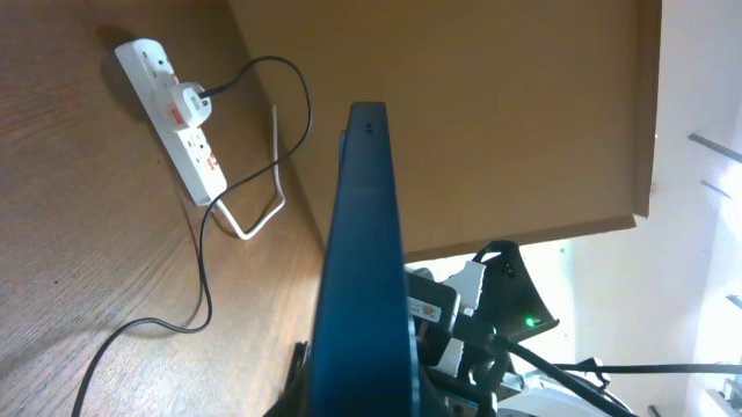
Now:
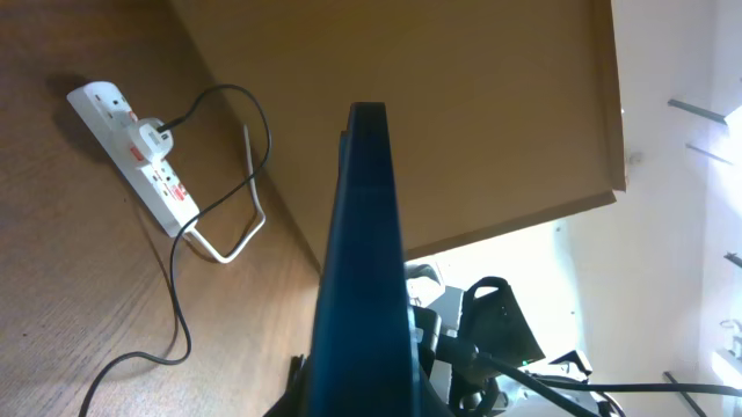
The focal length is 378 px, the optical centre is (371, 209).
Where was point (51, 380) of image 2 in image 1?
[76, 331]
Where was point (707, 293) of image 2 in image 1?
[704, 332]
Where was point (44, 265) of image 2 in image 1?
[79, 215]
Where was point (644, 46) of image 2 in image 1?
[671, 77]
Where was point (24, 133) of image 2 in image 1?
[73, 80]
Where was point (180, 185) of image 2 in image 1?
[211, 155]
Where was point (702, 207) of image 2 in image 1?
[709, 246]
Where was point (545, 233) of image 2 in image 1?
[550, 253]
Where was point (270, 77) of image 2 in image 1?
[306, 59]
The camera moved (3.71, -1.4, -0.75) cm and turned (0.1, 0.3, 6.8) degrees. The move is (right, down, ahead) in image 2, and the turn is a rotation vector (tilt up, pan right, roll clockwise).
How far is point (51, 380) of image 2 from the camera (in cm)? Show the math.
In image 1: (76, 331)
Lens distortion: small
With the camera's turn undone = (76, 331) rotated by (-0.1, -0.3, -6.8) degrees = (89, 367)
Disparity in x = 89 - 51 = 38 px
Pixels from centre = 89 - 371 = -282 px
Depth = (focal length * move right - pixels from centre * move ahead) / disparity = (378 * 3.71 - (-282) * (-0.75)) / 38 = (1402.38 - 211.5) / 38 = 1190.88 / 38 = 31.3 cm
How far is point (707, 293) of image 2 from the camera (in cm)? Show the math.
In image 1: (704, 332)
Lens distortion: small
With the camera's turn undone = (704, 332) rotated by (-0.1, -0.3, -6.8) degrees = (713, 292)
Disparity in x = 713 - 707 = 6 px, too small to triangulate
Depth by eye: about 324.2 cm
